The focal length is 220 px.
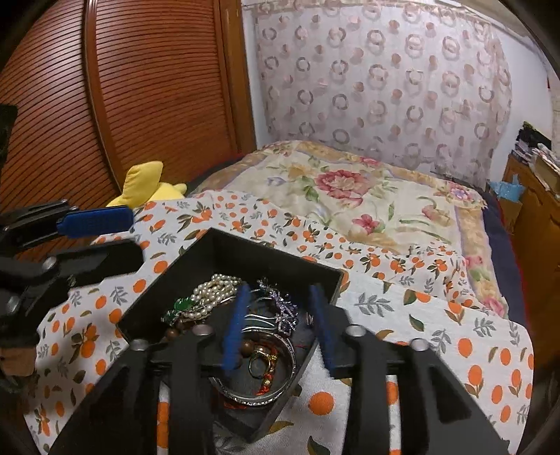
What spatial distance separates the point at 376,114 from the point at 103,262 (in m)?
1.936

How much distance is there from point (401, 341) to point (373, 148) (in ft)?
6.189

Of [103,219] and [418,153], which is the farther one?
[418,153]

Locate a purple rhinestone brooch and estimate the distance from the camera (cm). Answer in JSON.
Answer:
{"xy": [280, 308], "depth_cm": 16.9}

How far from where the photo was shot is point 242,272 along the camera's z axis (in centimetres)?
20.1

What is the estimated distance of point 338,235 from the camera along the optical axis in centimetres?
64.9

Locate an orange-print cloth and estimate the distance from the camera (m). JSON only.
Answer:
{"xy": [437, 336], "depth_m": 0.145}

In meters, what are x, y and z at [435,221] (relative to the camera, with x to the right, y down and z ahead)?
(0.620, -0.057, 0.686)

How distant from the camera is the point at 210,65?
31.74 inches

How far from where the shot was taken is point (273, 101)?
181.0 cm

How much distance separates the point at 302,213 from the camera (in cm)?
76.4

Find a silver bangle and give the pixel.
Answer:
(265,395)

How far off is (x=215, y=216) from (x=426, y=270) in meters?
0.560

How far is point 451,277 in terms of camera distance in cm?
40.3

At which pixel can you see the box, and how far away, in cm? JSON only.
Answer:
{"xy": [244, 252], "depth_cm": 18.5}

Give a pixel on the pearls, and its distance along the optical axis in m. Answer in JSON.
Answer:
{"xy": [213, 290], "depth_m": 0.188}

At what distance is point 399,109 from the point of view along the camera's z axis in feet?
4.332

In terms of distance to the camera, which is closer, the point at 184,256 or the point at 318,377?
the point at 318,377

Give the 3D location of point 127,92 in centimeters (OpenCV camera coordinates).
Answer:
(-57.5, -54.5, 52.5)

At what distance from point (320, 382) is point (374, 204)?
783 millimetres

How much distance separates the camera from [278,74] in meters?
1.596

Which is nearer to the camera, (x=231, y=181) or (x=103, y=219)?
(x=103, y=219)

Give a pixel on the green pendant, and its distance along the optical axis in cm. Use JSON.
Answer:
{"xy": [182, 304], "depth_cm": 17.0}
